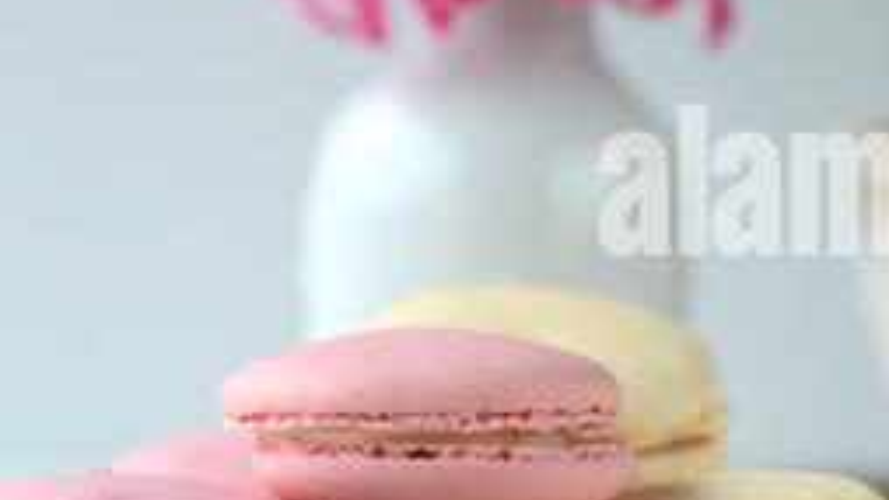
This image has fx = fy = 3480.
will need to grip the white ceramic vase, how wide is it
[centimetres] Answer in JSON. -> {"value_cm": 6.0}
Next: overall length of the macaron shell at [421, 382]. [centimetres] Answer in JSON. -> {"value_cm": 4.4}
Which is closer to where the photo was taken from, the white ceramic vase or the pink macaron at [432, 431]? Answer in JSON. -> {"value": "pink macaron"}
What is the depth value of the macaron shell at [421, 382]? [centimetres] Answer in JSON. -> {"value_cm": 38.9}
